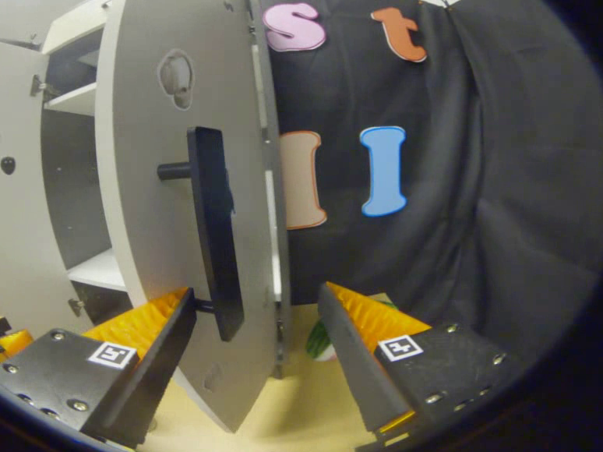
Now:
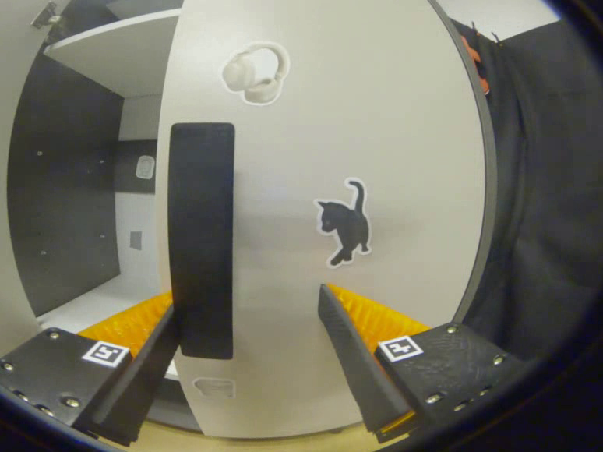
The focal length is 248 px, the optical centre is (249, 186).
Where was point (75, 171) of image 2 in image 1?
[82, 176]
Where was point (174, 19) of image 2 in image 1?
[109, 85]
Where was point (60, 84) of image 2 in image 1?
[60, 126]
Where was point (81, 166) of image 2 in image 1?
[84, 172]
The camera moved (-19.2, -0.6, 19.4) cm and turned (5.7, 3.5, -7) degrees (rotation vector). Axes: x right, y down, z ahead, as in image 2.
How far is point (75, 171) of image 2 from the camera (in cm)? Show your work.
Match in image 1: (82, 176)
Lens distortion: too large to triangulate
Depth by eye ≈ 33.7 cm
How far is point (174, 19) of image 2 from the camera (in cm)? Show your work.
Match in image 1: (109, 85)
Lens distortion: too large to triangulate
Depth by eye ≈ 21.2 cm
